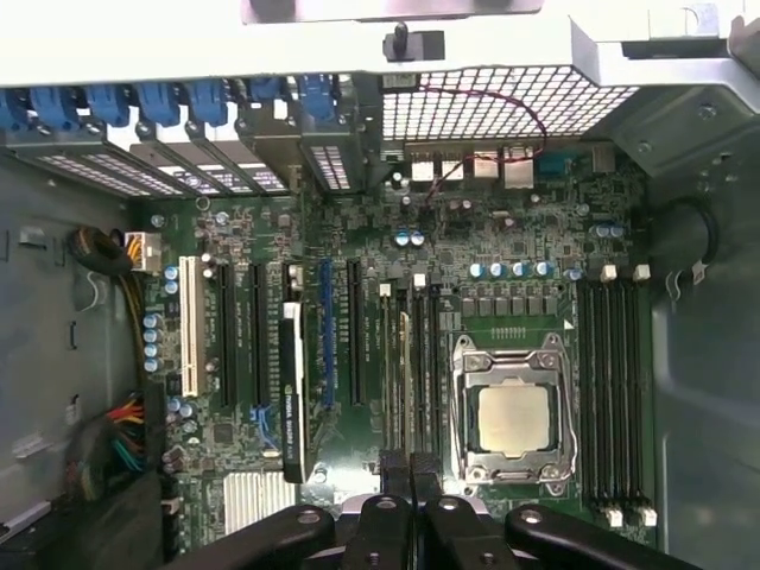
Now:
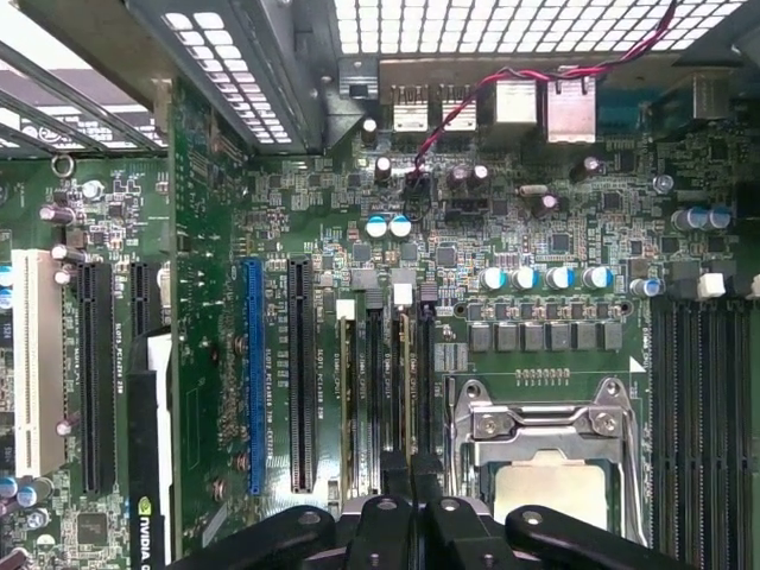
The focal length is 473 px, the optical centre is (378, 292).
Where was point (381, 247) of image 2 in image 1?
[405, 251]
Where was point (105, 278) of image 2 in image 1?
[232, 273]
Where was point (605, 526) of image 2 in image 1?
[548, 425]
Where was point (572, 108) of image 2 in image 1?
[519, 168]
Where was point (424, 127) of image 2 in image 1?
[431, 178]
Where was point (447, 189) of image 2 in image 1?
[446, 214]
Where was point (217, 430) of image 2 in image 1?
[316, 357]
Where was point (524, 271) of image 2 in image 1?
[495, 265]
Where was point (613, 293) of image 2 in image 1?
[552, 279]
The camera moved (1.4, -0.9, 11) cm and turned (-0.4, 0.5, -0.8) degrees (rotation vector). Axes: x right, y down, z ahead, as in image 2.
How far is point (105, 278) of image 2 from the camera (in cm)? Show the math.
In image 1: (232, 273)
Lens distortion: small
Corrected for the turn = (232, 273) rotated by (0.4, -0.5, 0.8) degrees = (228, 268)
Disparity in x = 228 - 105 = 123 px
Pixels from centre = 228 - 378 = -150 px
Depth = (focal length * move right - pixels from centre * move ahead) / disparity = (473 * 1.4 - (-150) * 11) / 123 = (662.2 - (-1650)) / 123 = 2312.2 / 123 = 18.8 cm
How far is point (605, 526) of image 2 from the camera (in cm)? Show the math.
In image 1: (548, 425)
Lens distortion: small
Corrected for the turn = (548, 425) rotated by (0.4, -0.5, 0.8) degrees = (541, 423)
Disparity in y = 423 - 526 = -103 px
Pixels from centre = 423 - 292 = 131 px
Depth = (focal length * move down - pixels from centre * move ahead) / disparity = (473 * (-0.9) - 131 * 11) / (-103) = (-425.7 - 1441) / (-103) = -1866.7 / (-103) = 18.1 cm
